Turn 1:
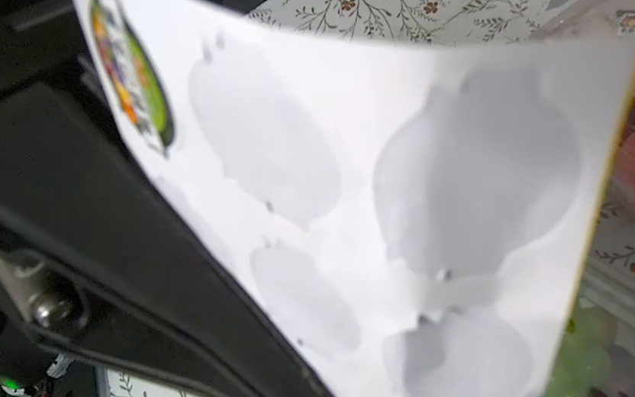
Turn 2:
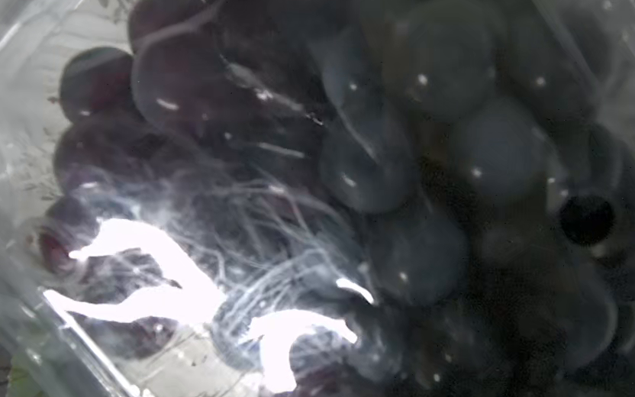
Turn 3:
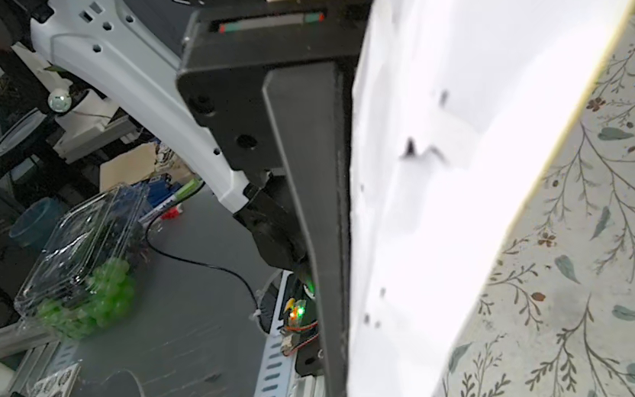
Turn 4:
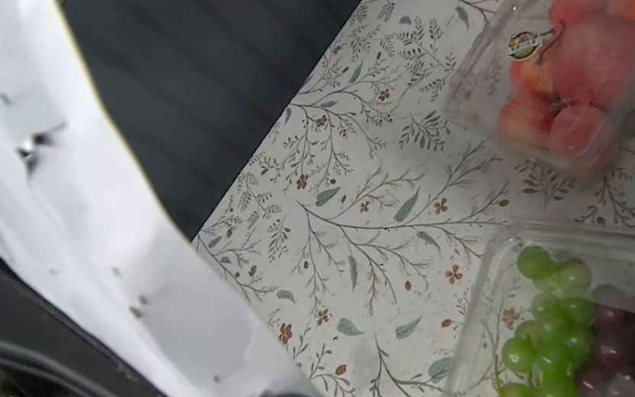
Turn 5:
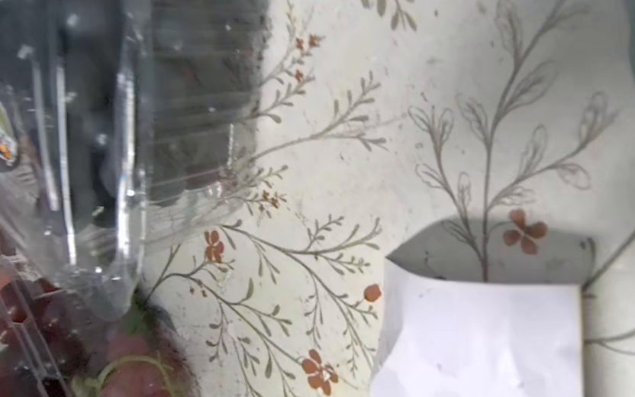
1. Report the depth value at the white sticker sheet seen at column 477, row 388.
5.6 in
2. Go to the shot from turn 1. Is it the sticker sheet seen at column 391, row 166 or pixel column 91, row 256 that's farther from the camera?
Pixel column 91, row 256
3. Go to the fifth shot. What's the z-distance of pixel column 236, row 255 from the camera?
9.3 in
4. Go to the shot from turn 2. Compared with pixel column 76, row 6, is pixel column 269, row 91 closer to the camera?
Yes
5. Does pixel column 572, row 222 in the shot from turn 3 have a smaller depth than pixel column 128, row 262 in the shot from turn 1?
No
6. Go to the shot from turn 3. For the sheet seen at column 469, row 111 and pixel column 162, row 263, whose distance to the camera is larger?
Pixel column 162, row 263
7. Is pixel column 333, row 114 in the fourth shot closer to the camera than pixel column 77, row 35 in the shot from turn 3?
No
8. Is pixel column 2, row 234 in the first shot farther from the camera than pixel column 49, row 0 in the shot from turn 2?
No
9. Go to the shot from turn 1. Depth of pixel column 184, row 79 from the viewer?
2.7 in
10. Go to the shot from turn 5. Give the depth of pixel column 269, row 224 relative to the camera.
8.5 in
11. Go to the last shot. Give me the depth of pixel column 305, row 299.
8.2 in
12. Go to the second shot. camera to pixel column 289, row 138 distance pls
3.6 in
